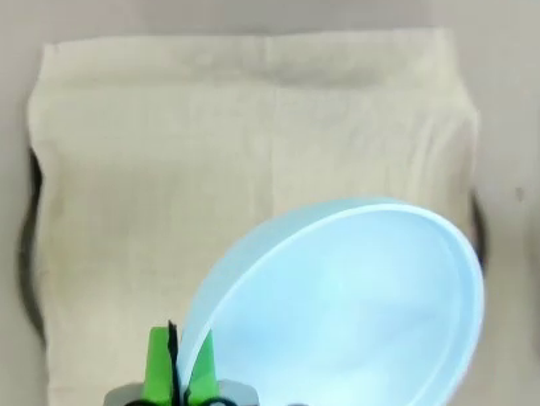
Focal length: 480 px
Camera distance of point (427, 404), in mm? around 176 mm
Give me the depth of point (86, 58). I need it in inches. around 14.6 in
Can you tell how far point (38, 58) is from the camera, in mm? around 360 mm
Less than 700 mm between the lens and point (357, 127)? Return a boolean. true
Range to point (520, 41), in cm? around 48.2 cm
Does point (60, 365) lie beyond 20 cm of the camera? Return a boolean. true
